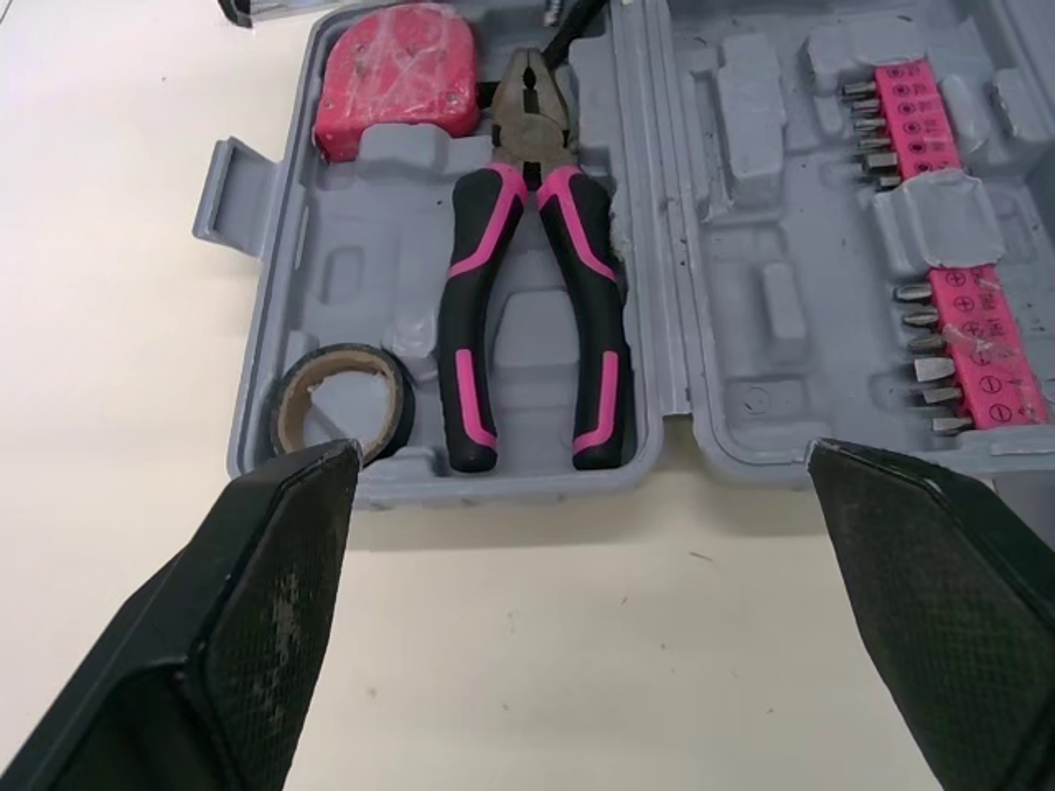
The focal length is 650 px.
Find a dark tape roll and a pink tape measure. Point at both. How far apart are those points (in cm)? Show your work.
Dark tape roll: pixel (343, 404), depth ≈ 19.1 cm
Pink tape measure: pixel (398, 73), depth ≈ 23.3 cm
Gap in the image plane ≈ 11.9 cm
Depth gap = 23.3 - 19.1 = 4.2 cm
Total distance = sqrt(gap in the image plane^2 + depth gap^2) = sqrt(11.9^2 + 4.2^2) = 12.6 cm
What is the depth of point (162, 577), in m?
0.061
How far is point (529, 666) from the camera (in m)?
0.163
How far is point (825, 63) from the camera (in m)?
0.204
